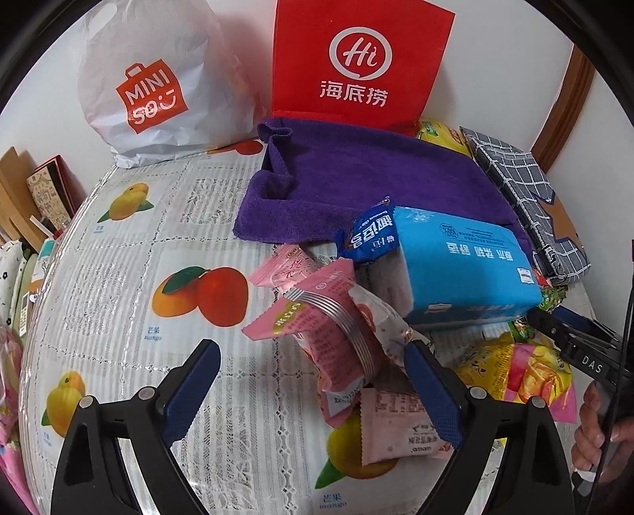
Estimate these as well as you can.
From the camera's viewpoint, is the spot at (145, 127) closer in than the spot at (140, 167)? Yes
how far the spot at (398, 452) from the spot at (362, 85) I'd say 39.6 cm.
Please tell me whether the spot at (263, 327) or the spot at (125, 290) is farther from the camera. The spot at (125, 290) is farther.
